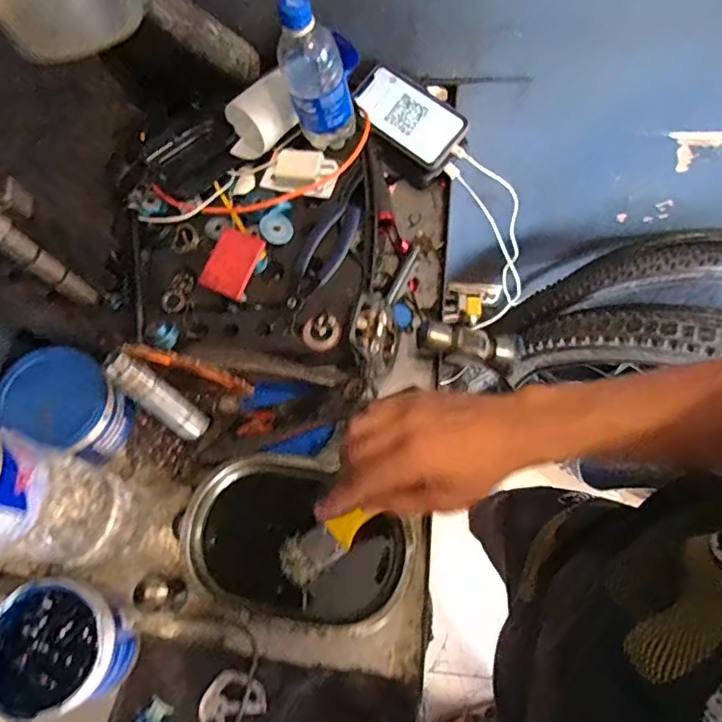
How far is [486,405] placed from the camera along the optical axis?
0.401 meters

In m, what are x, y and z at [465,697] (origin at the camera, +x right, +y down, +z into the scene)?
(0.231, 0.745, 1.238)

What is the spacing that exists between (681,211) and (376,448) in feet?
2.746

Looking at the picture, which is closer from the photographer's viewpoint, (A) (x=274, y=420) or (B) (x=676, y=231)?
(A) (x=274, y=420)

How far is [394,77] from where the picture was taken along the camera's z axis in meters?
0.713

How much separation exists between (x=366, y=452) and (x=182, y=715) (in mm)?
317

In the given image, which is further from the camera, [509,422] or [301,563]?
[301,563]

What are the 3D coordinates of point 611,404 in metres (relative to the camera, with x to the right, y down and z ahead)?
(0.179, 0.031, 0.398)

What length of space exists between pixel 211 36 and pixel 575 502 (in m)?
0.668

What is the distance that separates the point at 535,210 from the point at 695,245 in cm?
28.3

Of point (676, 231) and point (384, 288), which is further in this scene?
point (676, 231)

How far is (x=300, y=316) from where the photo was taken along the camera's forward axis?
601 mm

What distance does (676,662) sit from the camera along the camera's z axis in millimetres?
264

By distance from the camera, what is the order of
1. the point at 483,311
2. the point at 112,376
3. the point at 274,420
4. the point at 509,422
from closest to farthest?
1. the point at 509,422
2. the point at 112,376
3. the point at 274,420
4. the point at 483,311

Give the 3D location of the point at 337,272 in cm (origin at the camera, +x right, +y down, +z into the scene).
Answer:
(-2.5, -9.7, 61.8)

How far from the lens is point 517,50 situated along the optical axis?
0.708 metres

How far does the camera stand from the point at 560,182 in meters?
0.913

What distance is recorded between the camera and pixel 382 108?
27.99 inches

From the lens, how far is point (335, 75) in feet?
1.928

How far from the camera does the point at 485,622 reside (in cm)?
129.0

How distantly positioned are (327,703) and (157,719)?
0.489 feet

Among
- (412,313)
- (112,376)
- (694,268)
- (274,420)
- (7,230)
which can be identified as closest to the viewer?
(7,230)

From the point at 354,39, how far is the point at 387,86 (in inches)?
3.08
